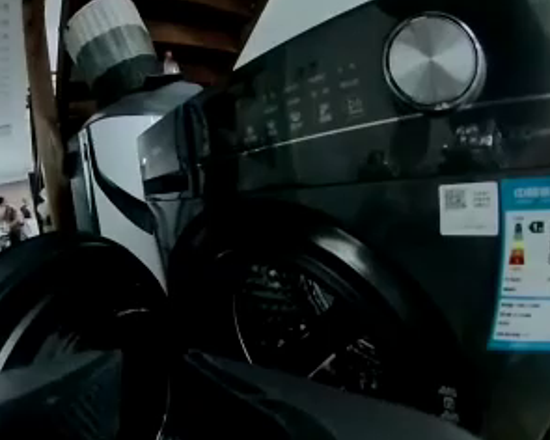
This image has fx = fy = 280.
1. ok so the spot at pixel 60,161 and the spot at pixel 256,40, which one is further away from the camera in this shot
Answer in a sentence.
Given the spot at pixel 60,161 and the spot at pixel 256,40, the farther one from the lens is the spot at pixel 256,40.
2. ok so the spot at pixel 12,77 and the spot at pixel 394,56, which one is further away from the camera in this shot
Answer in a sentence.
Given the spot at pixel 12,77 and the spot at pixel 394,56, the farther one from the lens is the spot at pixel 12,77.
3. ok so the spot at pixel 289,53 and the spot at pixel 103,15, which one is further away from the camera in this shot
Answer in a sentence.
Given the spot at pixel 289,53 and the spot at pixel 103,15, the farther one from the lens is the spot at pixel 103,15.
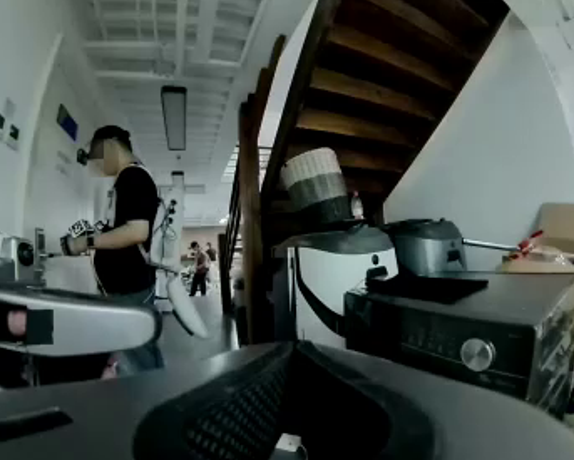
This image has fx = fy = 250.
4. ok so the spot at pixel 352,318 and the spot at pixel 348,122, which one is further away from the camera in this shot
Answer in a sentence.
Given the spot at pixel 352,318 and the spot at pixel 348,122, the farther one from the lens is the spot at pixel 348,122.
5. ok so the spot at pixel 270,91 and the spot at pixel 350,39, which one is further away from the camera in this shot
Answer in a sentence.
Given the spot at pixel 270,91 and the spot at pixel 350,39, the farther one from the lens is the spot at pixel 270,91.
